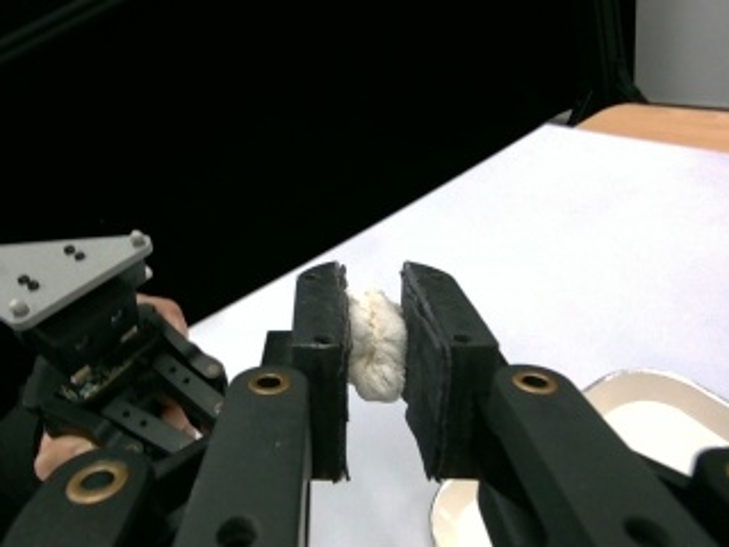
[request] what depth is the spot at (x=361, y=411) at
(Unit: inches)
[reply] Maybe 13.6 inches.
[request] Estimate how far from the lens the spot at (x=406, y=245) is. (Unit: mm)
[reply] Depth: 505 millimetres.
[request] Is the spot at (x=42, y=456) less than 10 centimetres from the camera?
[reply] no
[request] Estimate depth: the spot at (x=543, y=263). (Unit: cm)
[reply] 40.0 centimetres, roughly.
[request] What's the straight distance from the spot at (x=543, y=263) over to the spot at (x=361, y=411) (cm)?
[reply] Somewhere around 18.5 centimetres.
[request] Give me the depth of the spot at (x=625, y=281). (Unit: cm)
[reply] Depth: 35.3 centimetres.
